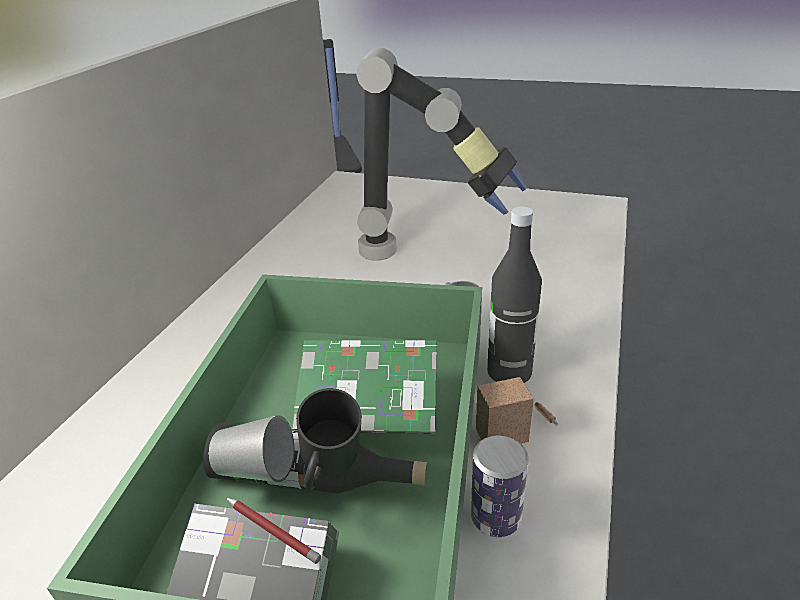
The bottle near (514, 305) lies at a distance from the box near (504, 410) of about sixteen centimetres.
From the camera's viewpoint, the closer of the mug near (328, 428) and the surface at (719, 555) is the mug near (328, 428).
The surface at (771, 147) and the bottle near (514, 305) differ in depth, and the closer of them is the bottle near (514, 305).
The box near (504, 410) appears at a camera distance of eighty-three centimetres.
